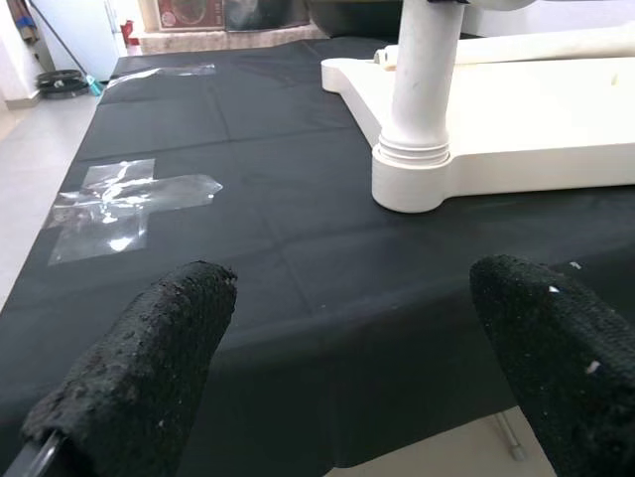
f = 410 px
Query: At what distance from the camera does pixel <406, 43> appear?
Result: roughly 20.2 cm
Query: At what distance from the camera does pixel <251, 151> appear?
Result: roughly 34.0 cm
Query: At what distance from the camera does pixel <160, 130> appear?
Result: roughly 38.4 cm
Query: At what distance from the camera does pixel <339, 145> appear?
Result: roughly 34.6 cm
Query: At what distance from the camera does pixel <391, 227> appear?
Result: roughly 23.6 cm
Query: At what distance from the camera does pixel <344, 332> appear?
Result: roughly 18.2 cm
